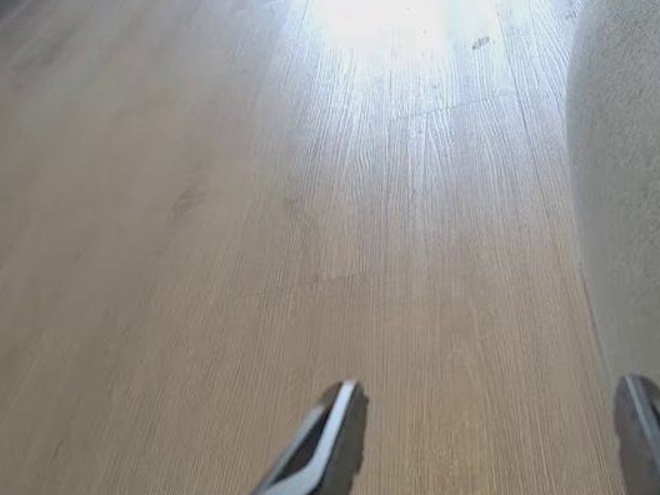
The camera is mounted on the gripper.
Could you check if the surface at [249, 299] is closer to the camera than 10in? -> No.
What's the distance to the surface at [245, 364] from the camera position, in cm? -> 62.0cm.
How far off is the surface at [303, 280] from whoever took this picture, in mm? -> 675mm.
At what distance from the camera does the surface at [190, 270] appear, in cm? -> 76.0cm.
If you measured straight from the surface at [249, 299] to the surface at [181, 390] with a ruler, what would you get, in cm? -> 11.4cm.
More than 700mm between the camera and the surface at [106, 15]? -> Yes.
